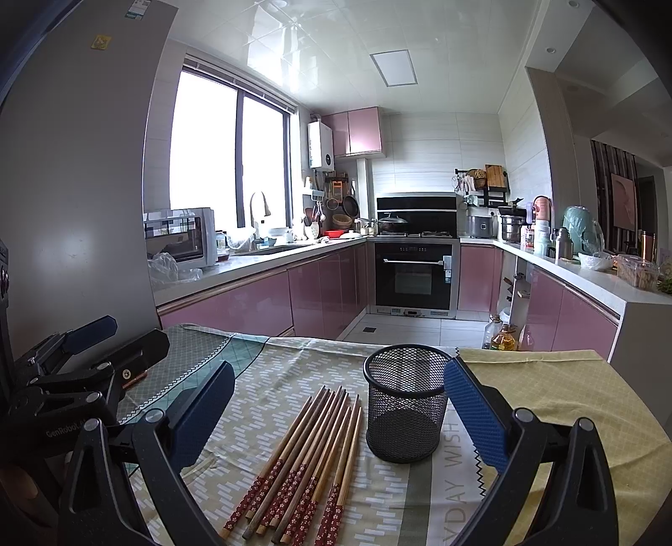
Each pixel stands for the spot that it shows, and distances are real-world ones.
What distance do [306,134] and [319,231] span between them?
3.528 feet

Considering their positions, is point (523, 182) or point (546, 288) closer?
point (546, 288)

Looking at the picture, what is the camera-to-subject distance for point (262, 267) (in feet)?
3.558

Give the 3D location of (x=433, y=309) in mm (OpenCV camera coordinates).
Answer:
(935, 182, 2409)

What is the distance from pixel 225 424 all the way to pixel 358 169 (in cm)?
301.9

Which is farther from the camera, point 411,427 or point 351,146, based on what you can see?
point 351,146

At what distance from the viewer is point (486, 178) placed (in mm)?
2262

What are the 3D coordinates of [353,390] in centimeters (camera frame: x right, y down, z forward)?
(2.1, 13.9, 34.3)

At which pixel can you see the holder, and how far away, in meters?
(405, 403), 0.195 meters

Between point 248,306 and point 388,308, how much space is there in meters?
1.820

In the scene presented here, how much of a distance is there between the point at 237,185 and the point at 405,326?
1.876m

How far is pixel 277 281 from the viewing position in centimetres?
119.0

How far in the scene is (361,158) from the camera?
106.69 inches

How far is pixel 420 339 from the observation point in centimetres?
201.5

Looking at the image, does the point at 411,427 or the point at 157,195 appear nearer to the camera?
the point at 411,427

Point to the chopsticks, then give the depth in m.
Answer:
[307, 462], 0.215 m

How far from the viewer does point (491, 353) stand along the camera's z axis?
0.380 meters

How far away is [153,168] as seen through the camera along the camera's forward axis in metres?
0.966

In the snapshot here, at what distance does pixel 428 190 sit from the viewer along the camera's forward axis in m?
2.608
